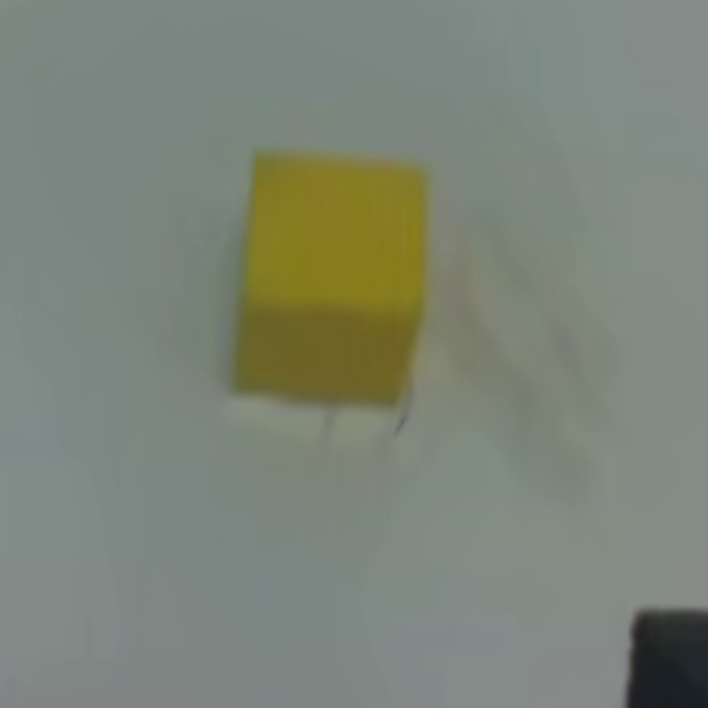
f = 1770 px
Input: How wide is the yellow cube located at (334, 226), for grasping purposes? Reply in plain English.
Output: Approximately 37 mm.
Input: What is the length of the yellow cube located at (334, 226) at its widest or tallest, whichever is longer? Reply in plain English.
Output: Approximately 54 mm.
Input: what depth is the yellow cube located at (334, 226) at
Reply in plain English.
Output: 375 mm, roughly.
